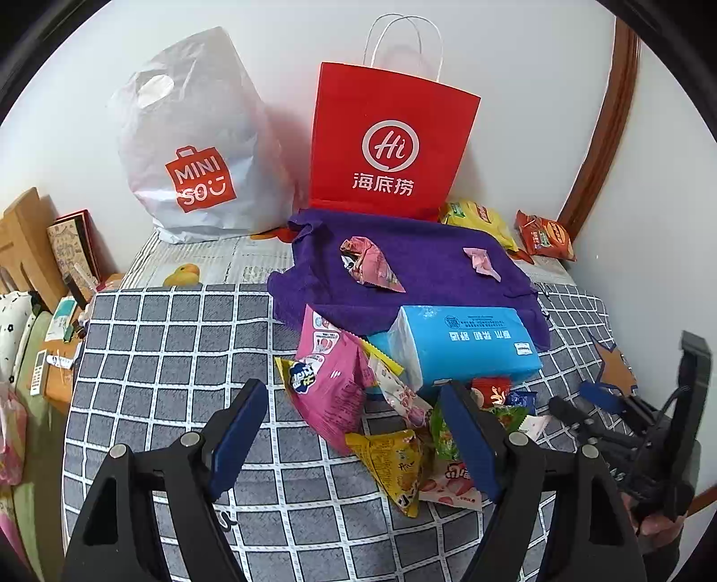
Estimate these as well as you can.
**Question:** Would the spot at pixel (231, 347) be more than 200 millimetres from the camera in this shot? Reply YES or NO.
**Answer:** YES

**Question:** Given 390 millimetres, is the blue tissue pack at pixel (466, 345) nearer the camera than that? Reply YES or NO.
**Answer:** YES

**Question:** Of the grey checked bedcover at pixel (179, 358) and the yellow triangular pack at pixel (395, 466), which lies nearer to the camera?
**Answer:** the yellow triangular pack

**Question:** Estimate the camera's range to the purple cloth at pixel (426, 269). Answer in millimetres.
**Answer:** 405 millimetres

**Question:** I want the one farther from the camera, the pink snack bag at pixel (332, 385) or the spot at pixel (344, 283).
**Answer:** the spot at pixel (344, 283)

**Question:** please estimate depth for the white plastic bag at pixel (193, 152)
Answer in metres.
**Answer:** 0.265 metres

